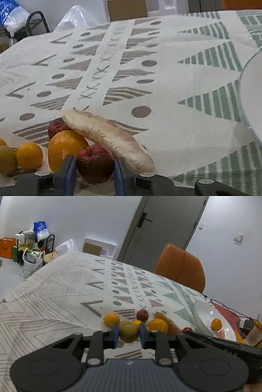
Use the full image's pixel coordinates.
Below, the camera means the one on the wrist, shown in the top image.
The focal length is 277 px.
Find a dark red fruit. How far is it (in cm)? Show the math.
Pixel: (95, 164)
Edge pixels: (95, 144), (95, 184)
Size in the image = 184 − 144 = 40 px
Real size ≈ 2.0 cm
Distance = focal length × real size ÷ size in the image = 277 × 2.0 ÷ 40 = 13.8 cm
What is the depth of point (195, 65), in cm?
29.8
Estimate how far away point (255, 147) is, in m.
0.185
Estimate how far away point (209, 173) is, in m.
0.181
